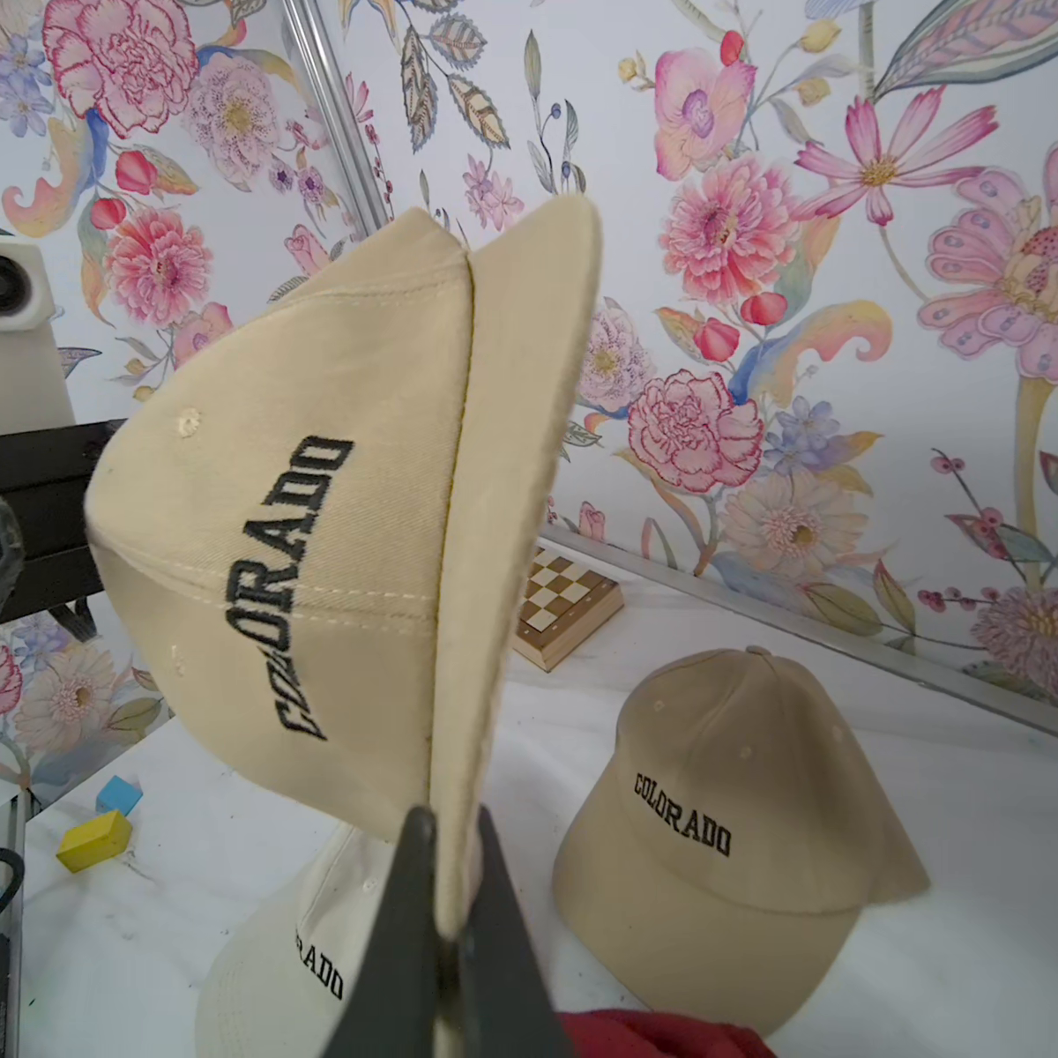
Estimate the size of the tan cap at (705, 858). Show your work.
Actual size ≈ 21.4 cm
Edges: (601, 958), (846, 725)
Apparent size = √((846 - 601)² + (958 - 725)²) = 338 px
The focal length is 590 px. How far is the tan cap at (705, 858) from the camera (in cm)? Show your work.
Depth = focal length × actual size / apparent size = 590 × 21.4 / 338 = 37.4 cm
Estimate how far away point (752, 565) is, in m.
0.61
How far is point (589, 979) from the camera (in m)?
0.39
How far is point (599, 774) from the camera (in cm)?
50.5
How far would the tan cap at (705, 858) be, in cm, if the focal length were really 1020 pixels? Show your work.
Depth = focal length × actual size / apparent size = 1020 × 21.4 / 338 = 64.6 cm
